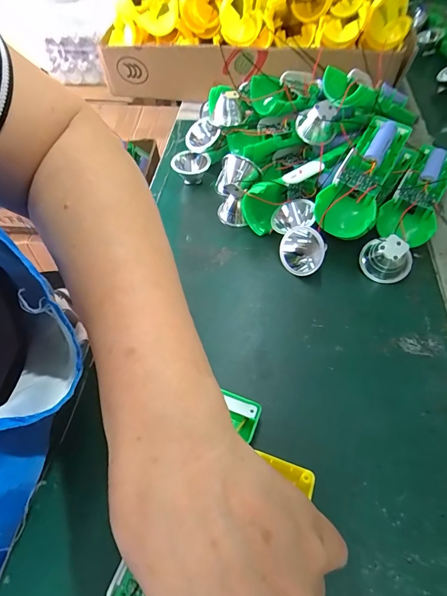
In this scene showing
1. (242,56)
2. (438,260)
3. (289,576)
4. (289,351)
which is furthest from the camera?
(242,56)

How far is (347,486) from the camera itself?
225 millimetres

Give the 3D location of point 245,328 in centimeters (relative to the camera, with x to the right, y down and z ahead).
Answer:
(1.8, 2.6, 29.6)

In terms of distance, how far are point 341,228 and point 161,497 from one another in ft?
0.88

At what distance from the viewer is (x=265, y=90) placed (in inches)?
14.94

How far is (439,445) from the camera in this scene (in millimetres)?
233

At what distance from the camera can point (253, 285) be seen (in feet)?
1.05

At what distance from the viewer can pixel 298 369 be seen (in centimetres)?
27.5

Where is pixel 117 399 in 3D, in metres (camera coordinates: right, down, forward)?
(-0.043, 0.042, 0.143)

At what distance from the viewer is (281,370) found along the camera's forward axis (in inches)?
10.86

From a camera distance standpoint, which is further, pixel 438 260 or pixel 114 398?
pixel 438 260

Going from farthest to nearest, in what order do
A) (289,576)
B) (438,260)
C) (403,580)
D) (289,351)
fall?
(438,260), (289,351), (403,580), (289,576)

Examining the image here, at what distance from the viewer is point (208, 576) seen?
0.12 meters

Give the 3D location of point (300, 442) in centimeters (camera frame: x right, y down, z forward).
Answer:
(5.4, 10.1, 24.5)

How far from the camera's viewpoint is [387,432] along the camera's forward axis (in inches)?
9.47

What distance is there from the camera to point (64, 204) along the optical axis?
0.19 meters

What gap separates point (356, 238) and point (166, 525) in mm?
291

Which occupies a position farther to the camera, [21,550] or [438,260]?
[438,260]

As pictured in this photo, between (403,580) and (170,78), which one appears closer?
(403,580)

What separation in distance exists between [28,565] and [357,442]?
21.8cm

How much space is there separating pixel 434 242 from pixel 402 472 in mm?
213

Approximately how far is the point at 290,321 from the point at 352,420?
0.09 metres

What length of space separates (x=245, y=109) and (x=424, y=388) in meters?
0.33
